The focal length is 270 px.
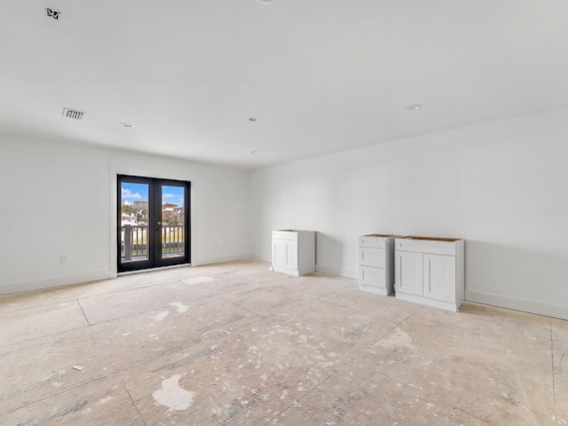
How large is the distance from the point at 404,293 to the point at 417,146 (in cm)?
230

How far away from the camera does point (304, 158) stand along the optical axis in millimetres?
5970

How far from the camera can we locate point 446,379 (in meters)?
2.01

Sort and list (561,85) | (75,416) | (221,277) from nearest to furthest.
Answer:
(75,416) < (561,85) < (221,277)

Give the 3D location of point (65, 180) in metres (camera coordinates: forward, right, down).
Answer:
(4.90, -3.77, -0.57)

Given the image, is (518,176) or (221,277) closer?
(518,176)

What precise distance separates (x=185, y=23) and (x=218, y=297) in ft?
11.0

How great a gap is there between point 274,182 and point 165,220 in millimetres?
2643

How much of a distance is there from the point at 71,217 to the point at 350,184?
16.5 feet

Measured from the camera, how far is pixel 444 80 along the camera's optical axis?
2535 millimetres

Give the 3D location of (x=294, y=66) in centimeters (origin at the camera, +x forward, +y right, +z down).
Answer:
(237, 10, -126)

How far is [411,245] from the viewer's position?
3.82 m

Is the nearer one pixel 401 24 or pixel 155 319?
pixel 401 24

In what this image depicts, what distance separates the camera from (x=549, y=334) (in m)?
2.71

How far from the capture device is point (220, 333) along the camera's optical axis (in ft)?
9.40

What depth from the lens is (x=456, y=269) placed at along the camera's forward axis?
3443mm

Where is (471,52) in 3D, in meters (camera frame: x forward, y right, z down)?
(2.09, 1.47, -1.26)

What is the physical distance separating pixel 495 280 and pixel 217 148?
4.83 meters

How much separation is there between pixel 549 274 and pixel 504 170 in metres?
1.37

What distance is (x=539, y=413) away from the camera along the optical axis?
5.44 ft

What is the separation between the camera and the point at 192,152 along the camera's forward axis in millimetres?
5467

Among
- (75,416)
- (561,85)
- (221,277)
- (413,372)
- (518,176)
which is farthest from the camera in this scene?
(221,277)

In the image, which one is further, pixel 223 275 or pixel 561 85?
pixel 223 275
